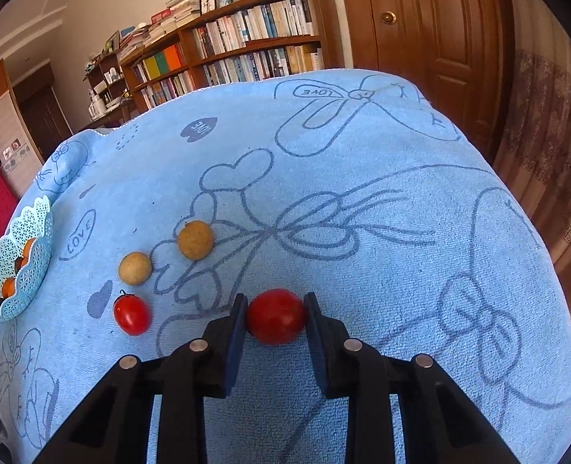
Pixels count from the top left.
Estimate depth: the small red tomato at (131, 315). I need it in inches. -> 5 inches
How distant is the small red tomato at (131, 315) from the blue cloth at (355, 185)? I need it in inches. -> 7 inches
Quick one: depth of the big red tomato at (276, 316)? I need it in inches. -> 4 inches
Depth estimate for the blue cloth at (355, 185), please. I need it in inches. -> 7 inches
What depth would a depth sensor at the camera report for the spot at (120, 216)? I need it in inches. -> 9 inches
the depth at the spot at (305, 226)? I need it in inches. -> 7 inches
